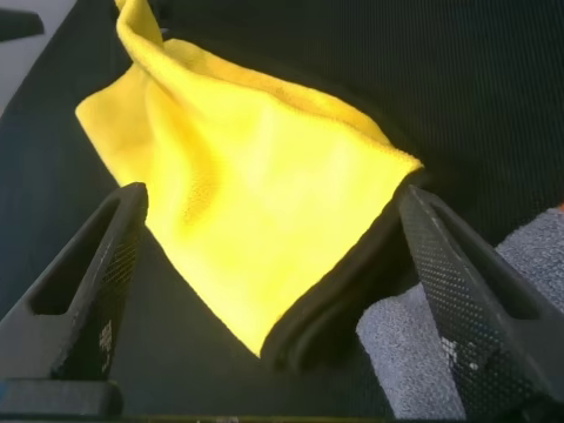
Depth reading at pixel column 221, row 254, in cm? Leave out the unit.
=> 21.7
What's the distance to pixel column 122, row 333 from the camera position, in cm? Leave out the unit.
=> 26.2
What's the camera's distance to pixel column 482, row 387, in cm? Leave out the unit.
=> 8.9
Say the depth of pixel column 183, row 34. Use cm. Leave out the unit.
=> 34.1
